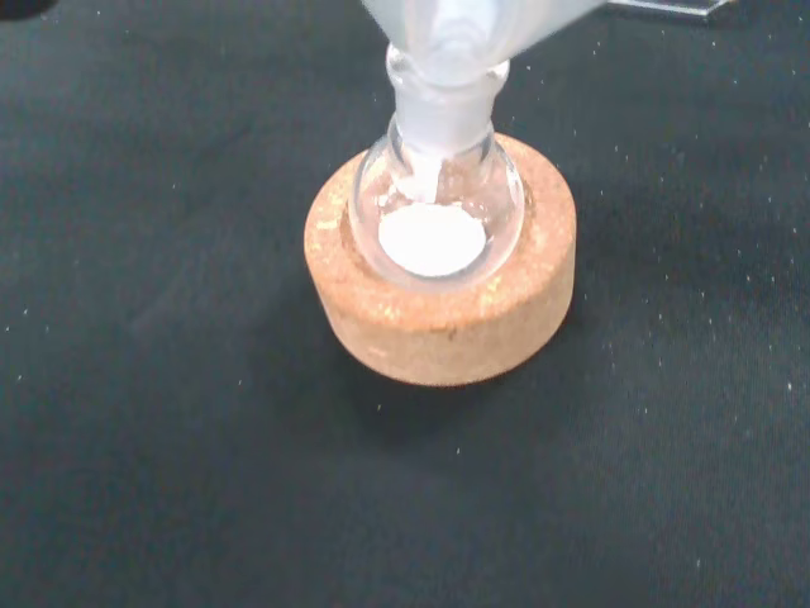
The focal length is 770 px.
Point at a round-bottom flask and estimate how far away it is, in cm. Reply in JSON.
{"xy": [437, 210], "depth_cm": 21.0}
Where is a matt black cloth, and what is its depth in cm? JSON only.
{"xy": [152, 480], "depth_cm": 21.8}
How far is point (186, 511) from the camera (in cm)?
21.2
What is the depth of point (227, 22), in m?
0.352
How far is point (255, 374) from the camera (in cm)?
23.5
